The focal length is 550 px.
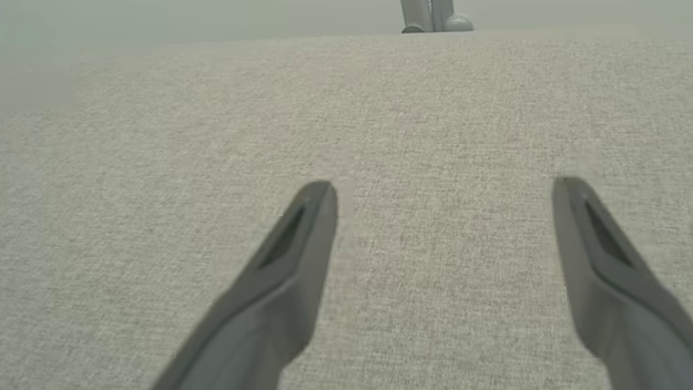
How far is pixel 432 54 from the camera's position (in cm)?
37.9

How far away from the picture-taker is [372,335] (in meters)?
0.206

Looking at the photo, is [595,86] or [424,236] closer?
[424,236]

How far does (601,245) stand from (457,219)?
0.504 feet

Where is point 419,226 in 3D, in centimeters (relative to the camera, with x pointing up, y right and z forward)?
(-1.4, 3.2, 23.9)

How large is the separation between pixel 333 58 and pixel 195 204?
0.174m

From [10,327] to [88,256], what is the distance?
41 millimetres

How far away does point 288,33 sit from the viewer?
0.812 metres

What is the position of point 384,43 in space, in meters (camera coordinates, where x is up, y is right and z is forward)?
(0.118, 0.029, 0.419)

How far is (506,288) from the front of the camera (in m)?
0.207

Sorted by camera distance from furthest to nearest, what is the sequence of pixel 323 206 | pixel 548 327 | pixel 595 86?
pixel 595 86 → pixel 548 327 → pixel 323 206

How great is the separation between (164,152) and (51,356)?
0.428ft

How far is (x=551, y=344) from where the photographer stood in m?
0.186

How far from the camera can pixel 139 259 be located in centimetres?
26.5

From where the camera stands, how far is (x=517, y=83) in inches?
12.56

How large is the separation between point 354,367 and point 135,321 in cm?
9.6

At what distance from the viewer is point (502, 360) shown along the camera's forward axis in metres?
0.187

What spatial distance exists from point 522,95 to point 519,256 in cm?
12.7

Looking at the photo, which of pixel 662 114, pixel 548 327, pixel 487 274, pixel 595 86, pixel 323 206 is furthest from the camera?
pixel 595 86

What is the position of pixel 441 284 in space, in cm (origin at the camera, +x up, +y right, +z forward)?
(-3.5, 3.8, 21.5)

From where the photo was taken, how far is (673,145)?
0.245 meters

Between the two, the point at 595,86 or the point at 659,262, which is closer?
the point at 659,262

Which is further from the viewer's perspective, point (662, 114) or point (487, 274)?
point (662, 114)
